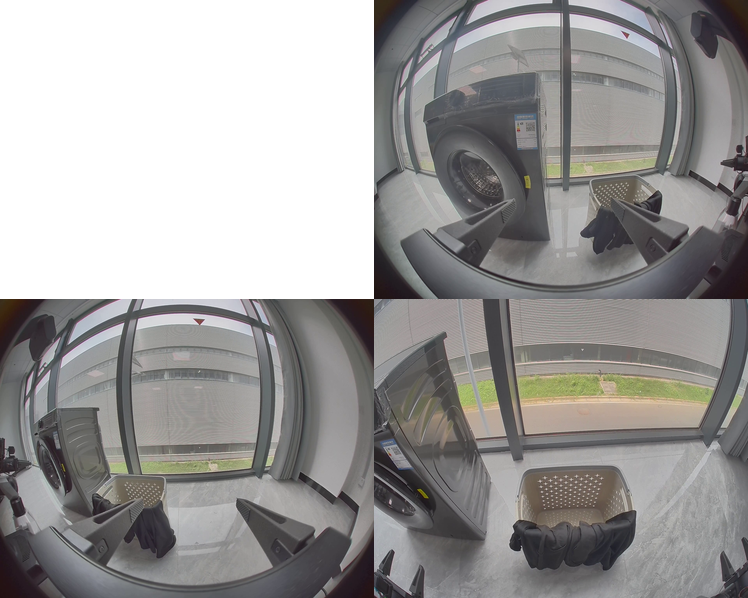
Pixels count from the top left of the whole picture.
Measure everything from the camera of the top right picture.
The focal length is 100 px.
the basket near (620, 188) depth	59.8 centimeters.
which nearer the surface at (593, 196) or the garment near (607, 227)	The garment near (607, 227).
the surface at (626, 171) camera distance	117.5 centimeters.
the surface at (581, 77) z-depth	81.3 centimeters.
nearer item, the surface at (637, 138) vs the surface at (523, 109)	The surface at (523, 109).
